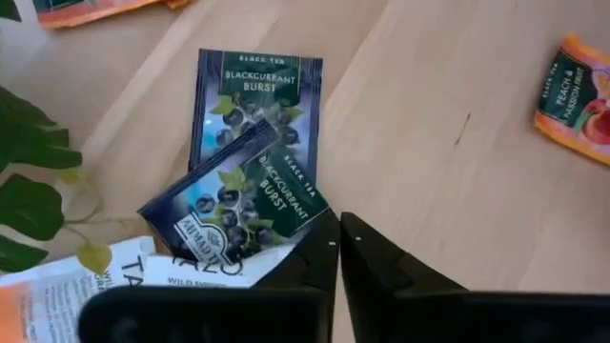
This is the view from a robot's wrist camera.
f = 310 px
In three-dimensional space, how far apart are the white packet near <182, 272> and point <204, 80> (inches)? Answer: around 3.8in
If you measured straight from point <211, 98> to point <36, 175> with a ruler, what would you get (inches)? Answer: around 3.1in
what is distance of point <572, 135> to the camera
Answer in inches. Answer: around 6.9in
